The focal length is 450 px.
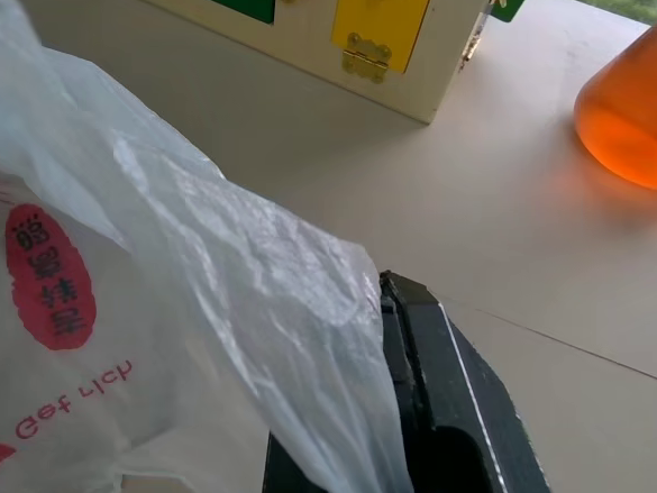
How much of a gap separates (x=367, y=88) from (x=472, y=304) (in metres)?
0.135

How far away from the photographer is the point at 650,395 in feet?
0.618

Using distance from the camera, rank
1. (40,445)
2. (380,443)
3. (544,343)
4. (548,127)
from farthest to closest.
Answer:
(548,127) > (544,343) > (40,445) > (380,443)

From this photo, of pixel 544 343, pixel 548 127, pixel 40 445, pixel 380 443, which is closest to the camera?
pixel 380 443

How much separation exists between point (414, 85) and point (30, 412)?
0.221 meters

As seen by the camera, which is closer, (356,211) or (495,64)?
(356,211)

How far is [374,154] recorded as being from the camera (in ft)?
0.787

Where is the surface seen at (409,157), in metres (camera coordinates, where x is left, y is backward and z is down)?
(-0.044, -0.244, -0.049)

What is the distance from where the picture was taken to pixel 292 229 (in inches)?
3.13

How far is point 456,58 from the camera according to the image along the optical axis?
22.0 centimetres

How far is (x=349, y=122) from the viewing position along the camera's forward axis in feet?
0.818

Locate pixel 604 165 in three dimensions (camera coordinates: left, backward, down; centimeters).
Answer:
(-16.6, -26.6, -4.9)

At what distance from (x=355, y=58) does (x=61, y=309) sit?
191mm

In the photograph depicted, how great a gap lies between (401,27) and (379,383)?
0.666ft

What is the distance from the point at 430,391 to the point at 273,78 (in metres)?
0.234

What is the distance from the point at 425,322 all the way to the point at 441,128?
21.5 cm

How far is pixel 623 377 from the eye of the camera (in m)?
0.191

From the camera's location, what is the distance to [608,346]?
20.0 cm

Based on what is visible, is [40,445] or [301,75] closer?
[40,445]

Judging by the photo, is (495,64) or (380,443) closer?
(380,443)

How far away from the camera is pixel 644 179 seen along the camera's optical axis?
25.5 centimetres

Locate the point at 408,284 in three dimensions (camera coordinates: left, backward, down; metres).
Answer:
(-0.015, -0.083, 0.007)

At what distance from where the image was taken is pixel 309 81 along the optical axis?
10.23 inches
